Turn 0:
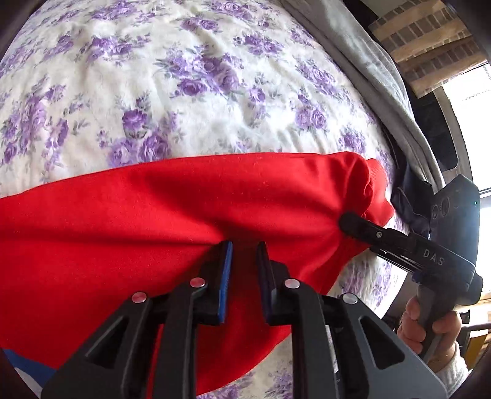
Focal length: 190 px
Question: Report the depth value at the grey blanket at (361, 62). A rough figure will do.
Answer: 21 centimeters

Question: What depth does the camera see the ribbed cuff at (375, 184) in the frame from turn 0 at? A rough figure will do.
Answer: 16 centimeters

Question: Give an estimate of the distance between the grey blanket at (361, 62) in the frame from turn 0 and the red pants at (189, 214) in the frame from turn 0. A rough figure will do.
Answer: 36 centimeters

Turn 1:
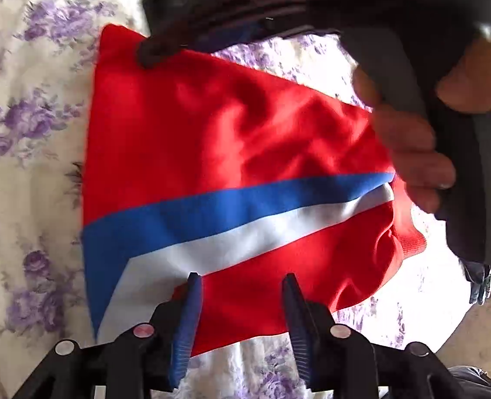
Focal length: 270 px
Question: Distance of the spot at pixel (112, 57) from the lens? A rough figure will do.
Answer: 13 centimeters

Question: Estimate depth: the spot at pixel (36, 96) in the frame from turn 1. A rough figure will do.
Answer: 12 centimeters

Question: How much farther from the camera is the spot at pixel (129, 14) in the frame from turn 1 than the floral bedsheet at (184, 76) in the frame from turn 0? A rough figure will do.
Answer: 5 centimeters

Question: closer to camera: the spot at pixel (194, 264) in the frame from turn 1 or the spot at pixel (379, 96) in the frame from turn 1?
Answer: the spot at pixel (379, 96) in the frame from turn 1

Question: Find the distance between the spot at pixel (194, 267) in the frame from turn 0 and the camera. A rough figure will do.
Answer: 10 centimeters

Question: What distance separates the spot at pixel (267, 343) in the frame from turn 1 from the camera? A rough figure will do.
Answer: 15 centimeters

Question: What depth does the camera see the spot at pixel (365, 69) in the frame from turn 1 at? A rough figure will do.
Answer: 8 centimeters

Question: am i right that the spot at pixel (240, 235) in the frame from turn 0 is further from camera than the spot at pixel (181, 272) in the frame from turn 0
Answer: yes

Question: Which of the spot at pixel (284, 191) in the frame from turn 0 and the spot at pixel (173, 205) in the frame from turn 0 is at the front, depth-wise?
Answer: the spot at pixel (173, 205) in the frame from turn 0

